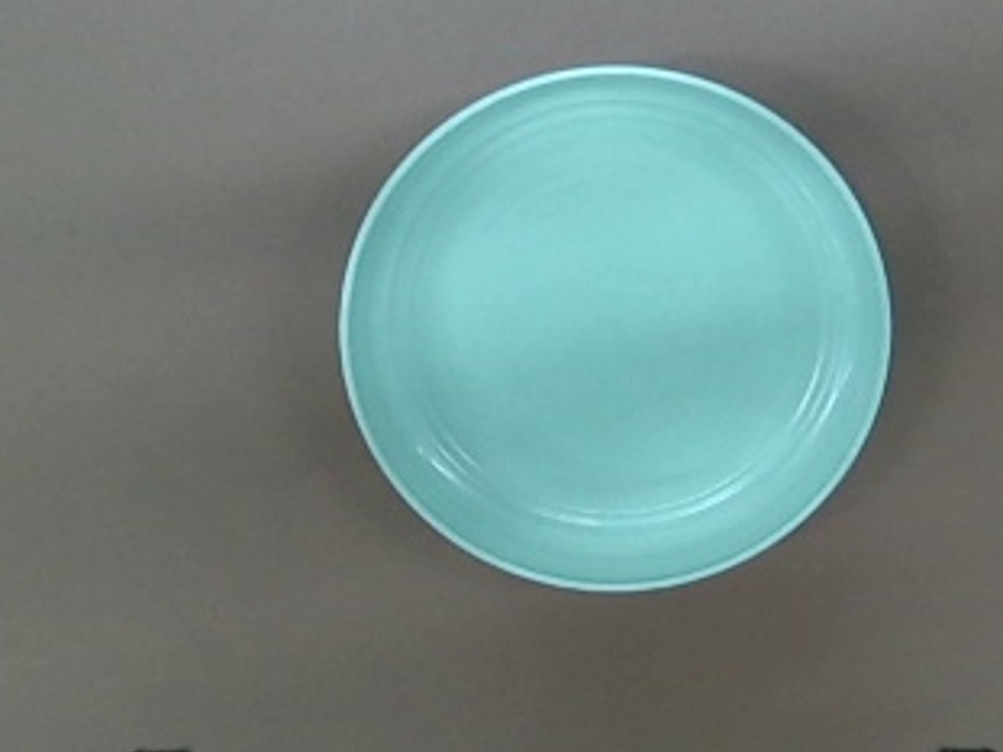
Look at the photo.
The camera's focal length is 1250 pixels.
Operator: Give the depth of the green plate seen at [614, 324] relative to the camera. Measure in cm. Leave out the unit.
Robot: 47.1
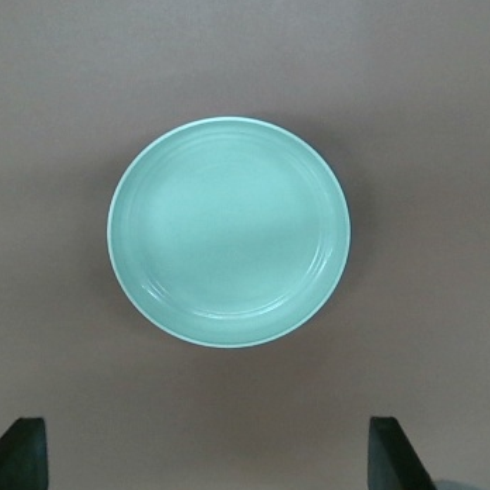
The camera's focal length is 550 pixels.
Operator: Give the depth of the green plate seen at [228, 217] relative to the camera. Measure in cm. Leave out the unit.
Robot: 46.4
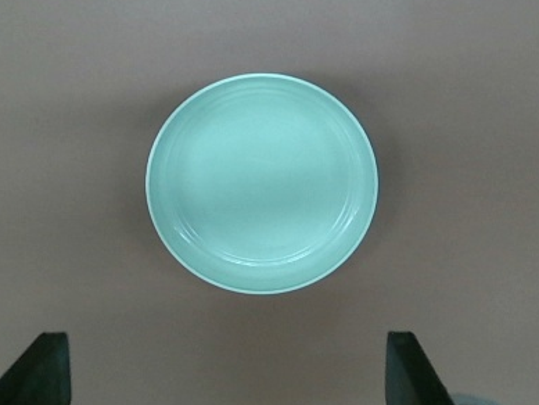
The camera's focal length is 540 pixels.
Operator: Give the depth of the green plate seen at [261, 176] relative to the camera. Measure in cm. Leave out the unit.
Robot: 47.9
